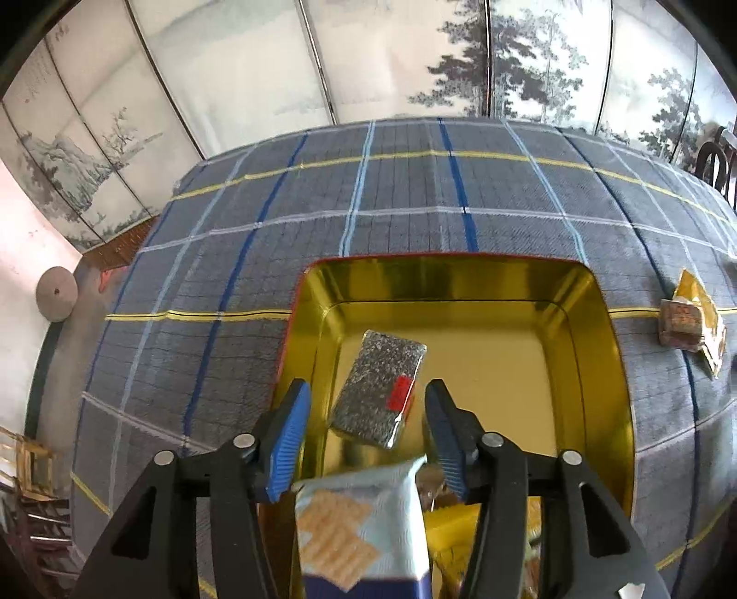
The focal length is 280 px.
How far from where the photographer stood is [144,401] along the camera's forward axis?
0.606ft

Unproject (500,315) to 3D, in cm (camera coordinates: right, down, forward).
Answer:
(8.9, 0.1, 17.4)

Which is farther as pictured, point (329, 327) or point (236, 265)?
point (236, 265)

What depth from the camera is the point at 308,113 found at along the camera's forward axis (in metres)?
0.725

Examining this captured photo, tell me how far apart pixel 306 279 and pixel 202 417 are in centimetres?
12.9

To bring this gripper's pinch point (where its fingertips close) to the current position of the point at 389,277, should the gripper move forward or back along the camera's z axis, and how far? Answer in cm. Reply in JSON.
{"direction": "forward", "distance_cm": 3.4}

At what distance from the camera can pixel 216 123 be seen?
27.21 inches

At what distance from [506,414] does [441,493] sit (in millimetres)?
63

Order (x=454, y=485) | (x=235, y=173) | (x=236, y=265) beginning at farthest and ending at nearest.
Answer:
1. (x=235, y=173)
2. (x=236, y=265)
3. (x=454, y=485)

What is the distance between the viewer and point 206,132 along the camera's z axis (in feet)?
2.321

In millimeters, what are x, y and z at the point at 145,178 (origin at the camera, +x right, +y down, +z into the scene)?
(-933, -569, 819)

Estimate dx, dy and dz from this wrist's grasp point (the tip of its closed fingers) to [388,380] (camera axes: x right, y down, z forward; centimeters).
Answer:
(1.1, -0.1, 0.9)

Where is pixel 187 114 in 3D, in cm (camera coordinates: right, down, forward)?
(-59.9, -66.2, 62.3)

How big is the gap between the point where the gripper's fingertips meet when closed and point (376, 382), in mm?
10

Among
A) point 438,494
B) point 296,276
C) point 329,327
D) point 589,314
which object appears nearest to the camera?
point 438,494

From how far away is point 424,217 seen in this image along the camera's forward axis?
0.233 meters

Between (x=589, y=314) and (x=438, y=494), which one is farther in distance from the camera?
(x=589, y=314)

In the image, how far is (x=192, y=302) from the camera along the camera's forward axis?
9.04 inches

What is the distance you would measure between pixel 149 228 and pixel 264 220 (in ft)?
4.345

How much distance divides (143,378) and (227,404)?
0.368 ft

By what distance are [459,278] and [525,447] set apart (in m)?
0.109

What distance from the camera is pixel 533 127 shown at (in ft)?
1.028

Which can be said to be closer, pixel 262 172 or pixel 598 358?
pixel 598 358

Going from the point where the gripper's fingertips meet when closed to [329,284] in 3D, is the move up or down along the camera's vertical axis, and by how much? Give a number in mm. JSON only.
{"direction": "up", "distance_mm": 52}

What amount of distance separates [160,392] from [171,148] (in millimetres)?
1021

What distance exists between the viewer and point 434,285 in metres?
0.169

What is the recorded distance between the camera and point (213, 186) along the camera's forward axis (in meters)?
0.345
